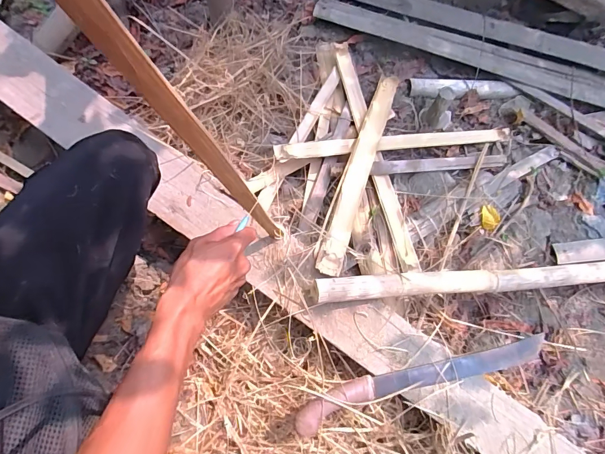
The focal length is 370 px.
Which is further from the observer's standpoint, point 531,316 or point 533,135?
point 533,135

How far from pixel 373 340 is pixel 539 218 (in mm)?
494

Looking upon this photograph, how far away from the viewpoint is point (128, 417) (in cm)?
28.8

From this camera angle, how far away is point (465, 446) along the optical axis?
565 mm

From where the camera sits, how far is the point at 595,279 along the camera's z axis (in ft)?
2.231

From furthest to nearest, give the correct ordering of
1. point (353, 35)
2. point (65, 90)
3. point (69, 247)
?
point (353, 35) → point (65, 90) → point (69, 247)

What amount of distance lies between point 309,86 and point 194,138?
1.999 feet

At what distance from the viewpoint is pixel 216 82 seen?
0.762 meters

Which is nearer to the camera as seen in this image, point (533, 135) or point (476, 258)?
point (476, 258)

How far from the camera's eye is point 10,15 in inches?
36.98

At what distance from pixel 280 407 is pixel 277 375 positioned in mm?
51

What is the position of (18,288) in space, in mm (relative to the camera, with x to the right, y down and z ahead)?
(-299, 65, 387)

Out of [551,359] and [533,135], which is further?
[533,135]

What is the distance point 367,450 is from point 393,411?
0.079 meters

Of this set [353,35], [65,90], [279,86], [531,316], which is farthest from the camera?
[353,35]

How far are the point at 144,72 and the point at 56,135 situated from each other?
520 millimetres

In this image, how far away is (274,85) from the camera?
0.845 m

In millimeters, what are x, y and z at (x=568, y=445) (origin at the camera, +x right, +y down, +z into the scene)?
(412, 338, 570)

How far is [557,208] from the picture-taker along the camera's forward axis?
0.806 metres

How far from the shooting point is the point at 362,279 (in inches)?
22.38

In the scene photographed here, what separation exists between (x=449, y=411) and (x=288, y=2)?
3.270 ft

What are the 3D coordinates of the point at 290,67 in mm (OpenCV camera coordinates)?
(-28, -384, 885)

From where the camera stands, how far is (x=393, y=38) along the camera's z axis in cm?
92.0
